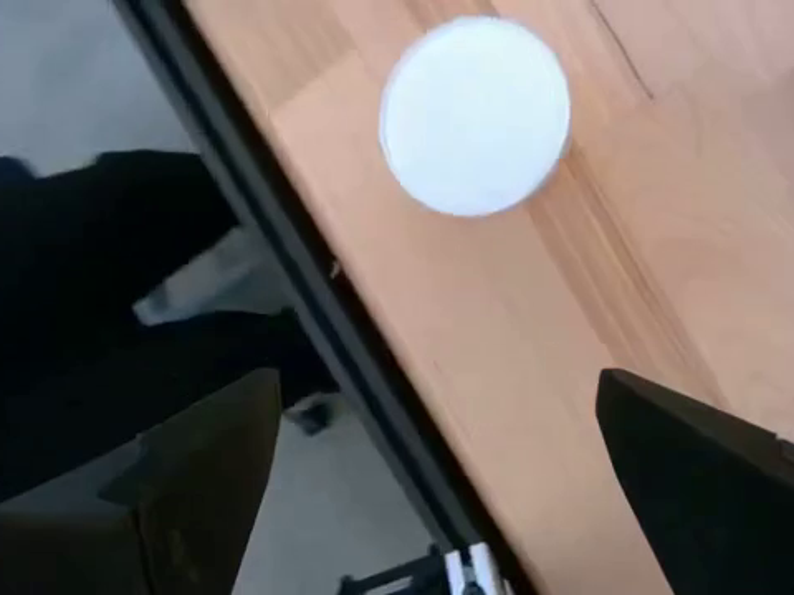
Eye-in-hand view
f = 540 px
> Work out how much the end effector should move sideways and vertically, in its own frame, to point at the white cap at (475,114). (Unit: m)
0.007 m right, 0.052 m up.
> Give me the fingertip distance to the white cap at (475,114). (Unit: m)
0.063 m.
